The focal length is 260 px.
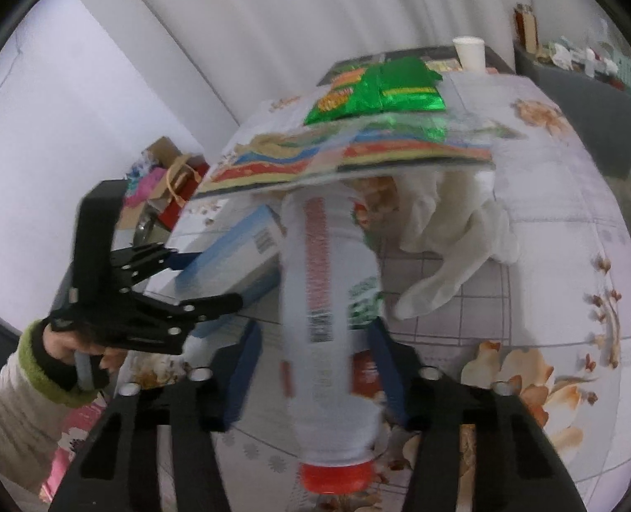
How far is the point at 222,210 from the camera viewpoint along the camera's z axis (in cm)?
29.5

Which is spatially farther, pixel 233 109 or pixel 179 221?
pixel 233 109

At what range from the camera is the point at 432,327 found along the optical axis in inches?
5.01

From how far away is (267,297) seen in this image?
19.1 centimetres

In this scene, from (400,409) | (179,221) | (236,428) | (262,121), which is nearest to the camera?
(400,409)

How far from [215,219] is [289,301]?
0.708 feet

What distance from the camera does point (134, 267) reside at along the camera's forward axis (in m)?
0.155

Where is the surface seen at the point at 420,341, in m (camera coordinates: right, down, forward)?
(0.058, 0.047, 0.126)

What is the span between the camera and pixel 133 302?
130mm

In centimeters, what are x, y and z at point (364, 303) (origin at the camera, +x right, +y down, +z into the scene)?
(2.2, 2.2, 11.3)

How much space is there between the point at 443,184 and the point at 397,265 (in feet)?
0.211

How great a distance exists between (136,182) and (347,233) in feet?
4.478

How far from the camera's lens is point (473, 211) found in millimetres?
151

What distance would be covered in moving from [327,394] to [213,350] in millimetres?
123

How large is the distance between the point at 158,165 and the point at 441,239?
1391 millimetres

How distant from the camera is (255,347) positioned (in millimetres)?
104

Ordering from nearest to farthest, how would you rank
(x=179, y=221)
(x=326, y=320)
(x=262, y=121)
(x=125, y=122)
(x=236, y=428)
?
1. (x=326, y=320)
2. (x=236, y=428)
3. (x=179, y=221)
4. (x=262, y=121)
5. (x=125, y=122)

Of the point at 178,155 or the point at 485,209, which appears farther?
the point at 178,155

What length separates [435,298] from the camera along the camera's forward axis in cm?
13.6

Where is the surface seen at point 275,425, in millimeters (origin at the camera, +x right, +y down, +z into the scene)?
(-25, 106, 132)

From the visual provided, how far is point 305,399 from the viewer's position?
0.336 feet

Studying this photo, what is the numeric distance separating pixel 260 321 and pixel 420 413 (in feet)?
0.463

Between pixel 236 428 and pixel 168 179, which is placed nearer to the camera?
pixel 236 428
